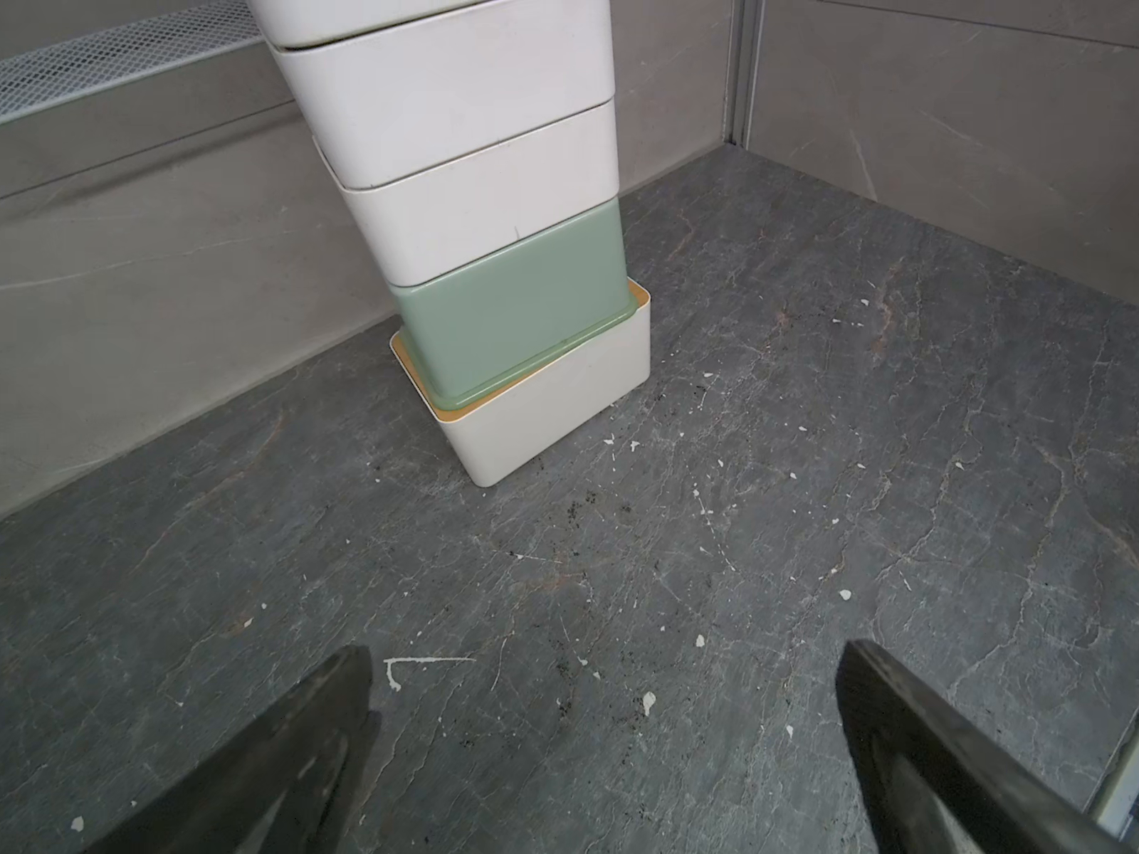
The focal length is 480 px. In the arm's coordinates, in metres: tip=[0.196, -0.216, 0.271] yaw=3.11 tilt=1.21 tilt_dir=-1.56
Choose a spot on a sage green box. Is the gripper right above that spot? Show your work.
Sage green box: pixel (534, 297)
Spot straight below the gripper: (652, 810)
Error right in the picture ≈ -0.065 m
Error up in the picture ≈ 0.269 m
Picture right, in the arm's axes = (cos(yaw), sin(yaw)) = (cos(3.11), sin(3.11)) = (-1.000, 0.032)
Picture up, in the arm's axes = (-sin(yaw), cos(yaw)) = (-0.032, -1.000)
Move = error right * picture right + error up * picture up = -0.065 * (-1.000, 0.032) + 0.269 * (-0.032, -1.000) = (0.056, -0.271) m
Target = tip + move = (0.196, -0.216) + (0.056, -0.271) = (0.252, -0.487) m
Distance to move = sqrt(0.056^2 + (-0.271)^2) = 0.277 m
Lined up (within 0.02 m)? 0.277 >= 0.02, so no
